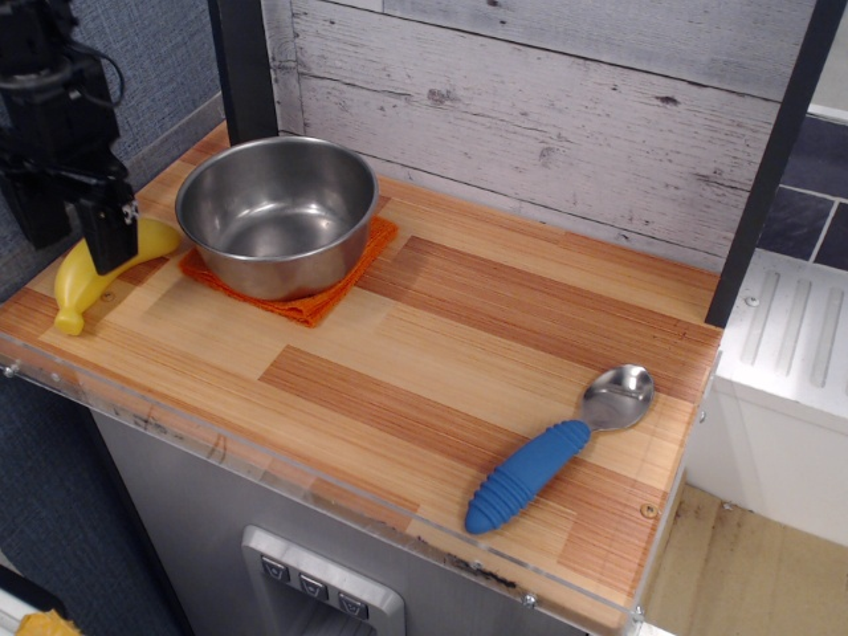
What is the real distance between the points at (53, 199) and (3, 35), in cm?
11.3
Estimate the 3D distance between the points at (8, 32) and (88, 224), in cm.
9.9
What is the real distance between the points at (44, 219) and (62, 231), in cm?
1.6
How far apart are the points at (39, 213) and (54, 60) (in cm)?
10.1
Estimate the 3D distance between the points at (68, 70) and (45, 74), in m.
0.012
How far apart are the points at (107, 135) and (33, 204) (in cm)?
6.5
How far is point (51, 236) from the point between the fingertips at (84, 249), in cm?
2.6
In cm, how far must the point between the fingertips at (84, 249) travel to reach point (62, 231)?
2.7
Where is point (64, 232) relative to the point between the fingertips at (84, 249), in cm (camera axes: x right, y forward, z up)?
-1.9, 1.6, 1.2
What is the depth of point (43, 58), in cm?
39.3
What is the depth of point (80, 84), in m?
0.418
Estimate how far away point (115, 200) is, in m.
0.423
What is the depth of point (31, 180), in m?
0.452
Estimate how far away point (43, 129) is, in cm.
40.9
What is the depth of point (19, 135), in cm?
42.1
